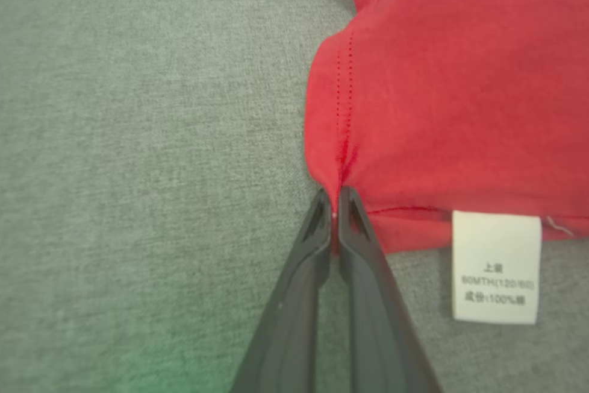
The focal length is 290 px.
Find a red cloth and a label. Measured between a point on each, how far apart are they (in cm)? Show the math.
Red cloth: at (512, 87), depth ≈ 10.6 cm
Label: at (495, 238), depth ≈ 8.9 cm
Gap across the image ≈ 5.5 cm
Depth gap = 10.6 - 8.9 = 1.7 cm
Total distance = sqrt(gap across the image^2 + depth gap^2) = sqrt(5.5^2 + 1.7^2) = 5.8 cm
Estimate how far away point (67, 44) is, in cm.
11.8
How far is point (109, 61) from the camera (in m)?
0.116
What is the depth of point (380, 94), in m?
0.113
